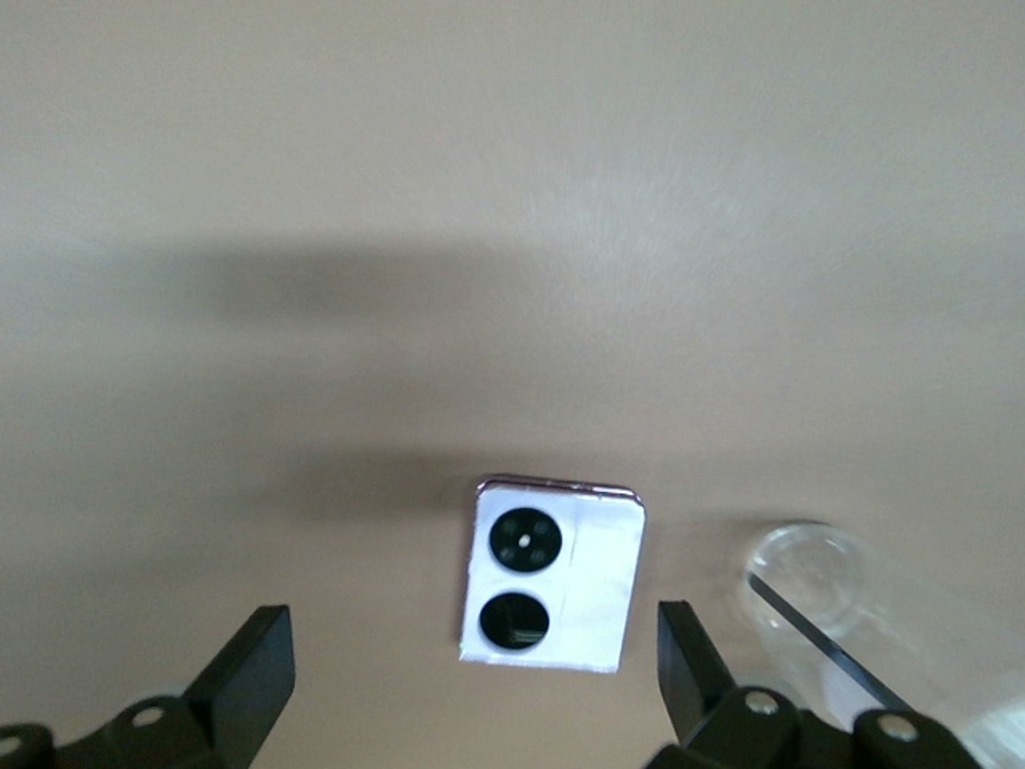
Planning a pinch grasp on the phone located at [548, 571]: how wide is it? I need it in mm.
74 mm
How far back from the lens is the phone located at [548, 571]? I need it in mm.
274 mm
